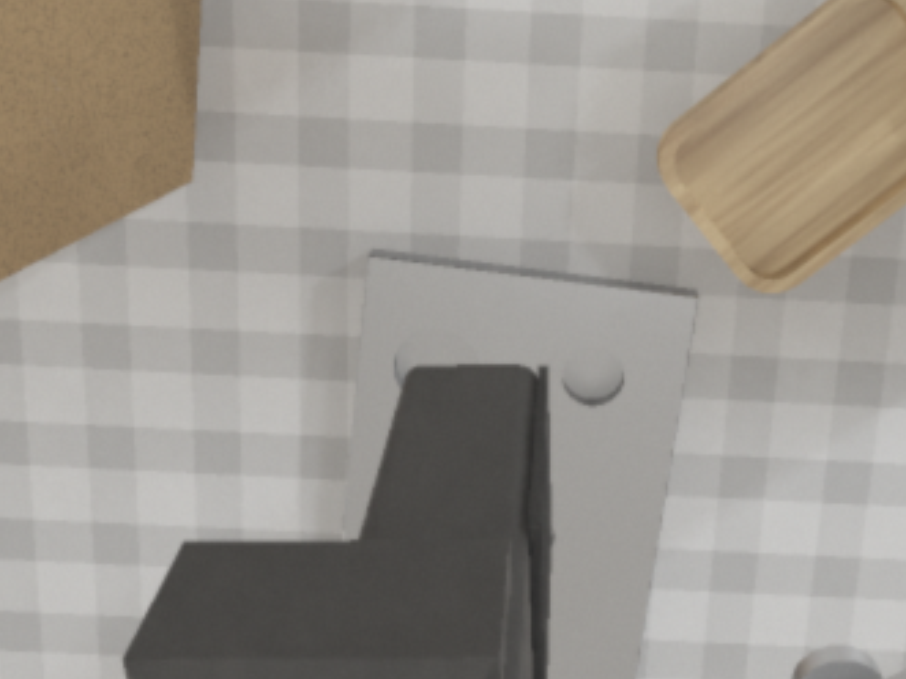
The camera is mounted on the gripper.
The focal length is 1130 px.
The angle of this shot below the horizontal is 72 deg.
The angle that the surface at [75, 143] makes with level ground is 90 deg.
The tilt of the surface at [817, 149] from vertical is 90 deg.
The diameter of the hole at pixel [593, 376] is 0.7 inches.
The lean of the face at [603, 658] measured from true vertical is 90 deg.
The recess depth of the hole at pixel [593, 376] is 0.2 inches.
